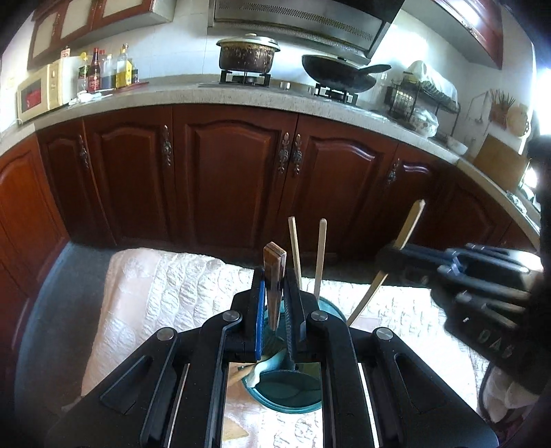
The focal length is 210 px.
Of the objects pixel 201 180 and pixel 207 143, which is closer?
pixel 207 143

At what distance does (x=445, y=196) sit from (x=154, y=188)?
1.26m

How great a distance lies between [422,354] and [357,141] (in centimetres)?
64.8

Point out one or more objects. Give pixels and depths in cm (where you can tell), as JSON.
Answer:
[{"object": "white quilted cloth", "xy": [165, 293], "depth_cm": 28.4}, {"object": "white-bowled spoon", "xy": [262, 370]}, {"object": "dark wooden handle", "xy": [274, 276], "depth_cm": 10.5}, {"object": "teal cup", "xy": [293, 389]}]

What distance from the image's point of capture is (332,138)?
0.64 meters

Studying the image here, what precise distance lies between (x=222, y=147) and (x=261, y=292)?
63.0 centimetres

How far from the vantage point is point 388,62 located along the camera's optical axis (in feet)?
2.67

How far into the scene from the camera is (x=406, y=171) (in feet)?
2.36

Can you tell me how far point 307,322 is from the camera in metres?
0.08

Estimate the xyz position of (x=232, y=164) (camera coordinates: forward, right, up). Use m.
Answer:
(0.678, -0.134, 0.204)

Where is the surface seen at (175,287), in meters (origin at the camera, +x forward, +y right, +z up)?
(0.291, -0.148, -0.095)

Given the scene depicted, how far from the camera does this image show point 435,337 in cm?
29.2

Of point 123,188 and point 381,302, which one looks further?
point 123,188

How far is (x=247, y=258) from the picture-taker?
97.9 cm

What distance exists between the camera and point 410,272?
99 millimetres

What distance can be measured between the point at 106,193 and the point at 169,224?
326mm

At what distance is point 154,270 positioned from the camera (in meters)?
0.30
